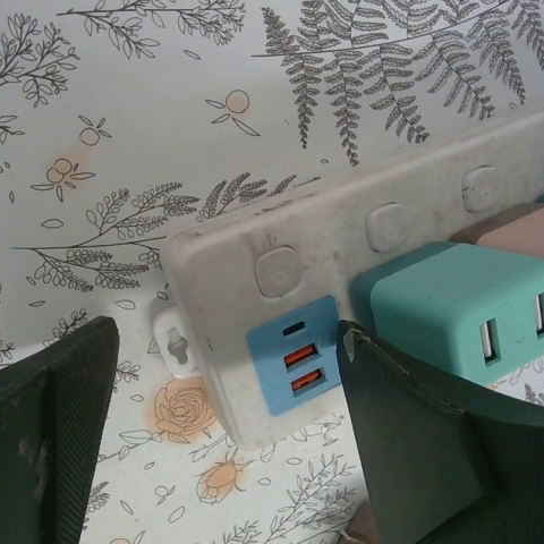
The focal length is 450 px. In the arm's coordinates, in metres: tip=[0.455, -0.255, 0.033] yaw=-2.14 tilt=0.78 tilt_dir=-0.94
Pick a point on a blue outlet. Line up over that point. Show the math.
Blue outlet: at (291, 348)
Where the gripper would land: (224, 328)
Error right in the picture ≈ 0.020 m
Error up in the picture ≈ -0.006 m
Picture right, in the arm's axes = (cos(yaw), sin(yaw)) = (cos(-2.14), sin(-2.14)) = (-0.539, -0.842)
Picture up, in the arm's axes = (-sin(yaw), cos(yaw)) = (0.842, -0.539)
Move = error right · picture right + error up · picture up = 0.020 · (-0.539, -0.842) + (-0.006) · (0.842, -0.539) = (-0.016, -0.014) m
New position = tip + move = (0.455, -0.255) + (-0.016, -0.014) = (0.439, -0.269) m
Length of the move = √((-0.016)² + (-0.014)²) = 0.021 m
Already lined up (within 0.02 m)? 0.021 ≥ 0.02, so no
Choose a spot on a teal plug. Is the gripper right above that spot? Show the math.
Teal plug: at (476, 311)
Where the gripper would land: (224, 328)
Error right in the picture ≈ 0.047 m
Error up in the picture ≈ 0.016 m
Picture right, in the arm's axes = (cos(yaw), sin(yaw)) = (cos(-2.14), sin(-2.14)) = (-0.539, -0.842)
Picture up, in the arm's axes = (-sin(yaw), cos(yaw)) = (0.842, -0.539)
Move = error right · picture right + error up · picture up = 0.047 · (-0.539, -0.842) + 0.016 · (0.842, -0.539) = (-0.012, -0.048) m
New position = tip + move = (0.455, -0.255) + (-0.012, -0.048) = (0.443, -0.303) m
Length of the move = √((-0.012)² + (-0.048)²) = 0.049 m
Lined up (within 0.02 m)? 0.049 ≥ 0.02, so no
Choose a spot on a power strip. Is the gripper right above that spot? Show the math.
Power strip: at (256, 263)
Where the gripper would land: (224, 328)
Error right in the picture ≈ 0.007 m
Error up in the picture ≈ 0.023 m
Picture right, in the arm's axes = (cos(yaw), sin(yaw)) = (cos(-2.14), sin(-2.14)) = (-0.539, -0.842)
Picture up, in the arm's axes = (-sin(yaw), cos(yaw)) = (0.842, -0.539)
Move = error right · picture right + error up · picture up = 0.007 · (-0.539, -0.842) + 0.023 · (0.842, -0.539) = (0.016, -0.018) m
New position = tip + move = (0.455, -0.255) + (0.016, -0.018) = (0.471, -0.273) m
Length of the move = √(0.016² + (-0.018)²) = 0.024 m
Lined up (within 0.02 m)? 0.024 ≥ 0.02, so no
